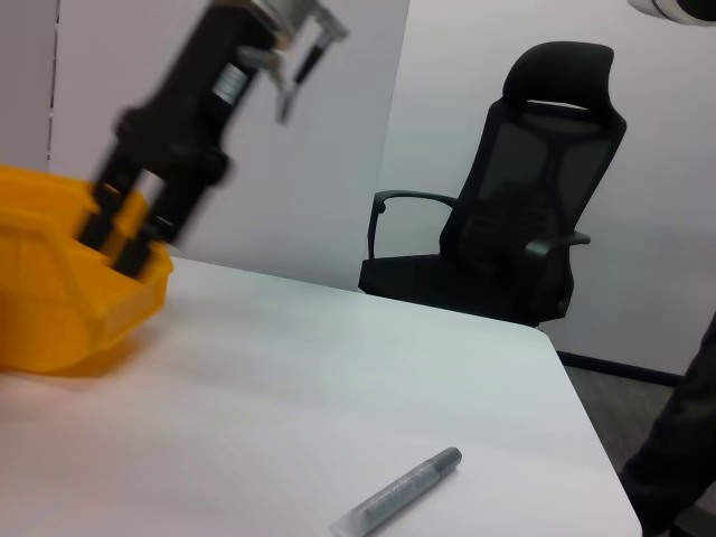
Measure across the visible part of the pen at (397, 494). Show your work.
True span ≈ 1.6 cm
Edge pixels: (390, 484), (406, 507)
Span in pixels = √((406 − 390)² + (507 − 484)²) = 28 px
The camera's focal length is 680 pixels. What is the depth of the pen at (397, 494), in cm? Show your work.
Distance from the camera = focal length × true span / span in pixels = 680 × 1.6 / 28 = 38.9 cm
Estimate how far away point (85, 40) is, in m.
0.80
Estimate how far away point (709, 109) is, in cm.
258.1
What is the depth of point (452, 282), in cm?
208.9
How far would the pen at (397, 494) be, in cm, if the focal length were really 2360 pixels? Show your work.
Distance from the camera = focal length × true span / span in pixels = 2360 × 1.6 / 28 = 134.9 cm
